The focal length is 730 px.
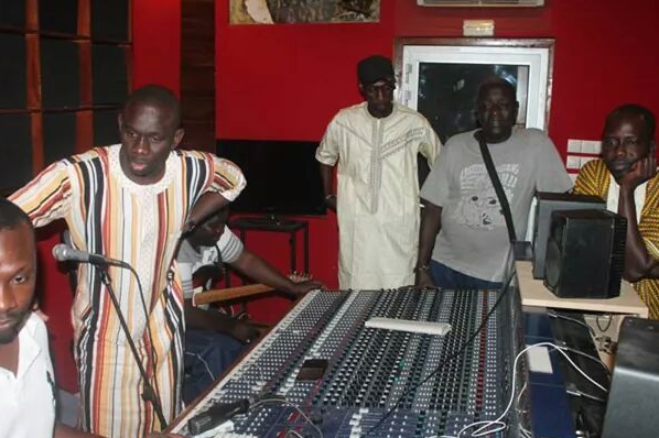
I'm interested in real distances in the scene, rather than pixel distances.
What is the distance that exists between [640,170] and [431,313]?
3.29 ft

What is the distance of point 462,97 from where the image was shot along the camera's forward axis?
6.02 metres

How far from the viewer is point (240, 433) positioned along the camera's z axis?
185 centimetres

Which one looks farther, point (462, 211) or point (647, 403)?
point (462, 211)

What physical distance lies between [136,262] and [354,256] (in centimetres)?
223

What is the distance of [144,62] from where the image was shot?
569 centimetres

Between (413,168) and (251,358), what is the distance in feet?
7.91

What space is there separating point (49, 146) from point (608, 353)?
3.55 metres

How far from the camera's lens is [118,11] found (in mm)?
5150

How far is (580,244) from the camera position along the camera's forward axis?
219 centimetres

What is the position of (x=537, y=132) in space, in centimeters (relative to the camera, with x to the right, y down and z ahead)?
(114, -48, 403)

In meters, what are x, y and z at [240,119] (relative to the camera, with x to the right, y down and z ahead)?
(-0.79, -0.89, 6.52)

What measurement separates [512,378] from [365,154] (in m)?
2.67

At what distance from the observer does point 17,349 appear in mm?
1722

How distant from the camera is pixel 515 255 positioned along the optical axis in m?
2.91

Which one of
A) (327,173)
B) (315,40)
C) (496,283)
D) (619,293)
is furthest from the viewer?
(315,40)

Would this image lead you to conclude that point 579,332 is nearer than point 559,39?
Yes

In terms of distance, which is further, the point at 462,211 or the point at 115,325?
the point at 462,211

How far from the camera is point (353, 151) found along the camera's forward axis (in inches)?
180

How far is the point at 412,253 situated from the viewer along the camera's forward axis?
4.54 metres

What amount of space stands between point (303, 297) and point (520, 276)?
939mm

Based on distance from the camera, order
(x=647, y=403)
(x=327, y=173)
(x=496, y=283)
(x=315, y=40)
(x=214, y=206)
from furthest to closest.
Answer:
(x=315, y=40) > (x=327, y=173) > (x=496, y=283) > (x=214, y=206) > (x=647, y=403)

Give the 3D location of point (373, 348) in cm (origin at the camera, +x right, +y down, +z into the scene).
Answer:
(14, 43, 240)
